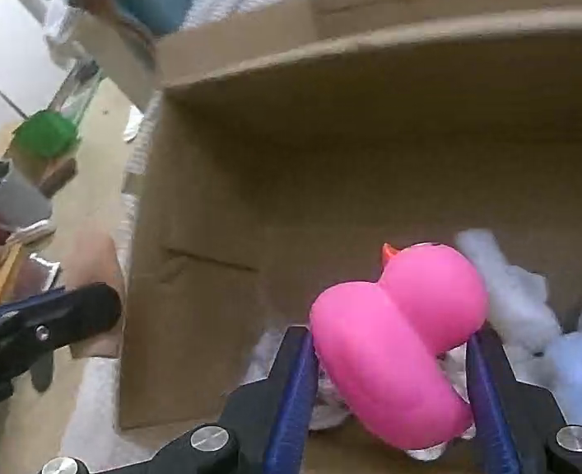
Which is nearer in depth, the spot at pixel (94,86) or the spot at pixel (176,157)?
spot at pixel (176,157)
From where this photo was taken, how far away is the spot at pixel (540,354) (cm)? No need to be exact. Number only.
21
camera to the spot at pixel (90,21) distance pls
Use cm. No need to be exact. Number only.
86
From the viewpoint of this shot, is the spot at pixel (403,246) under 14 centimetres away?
no
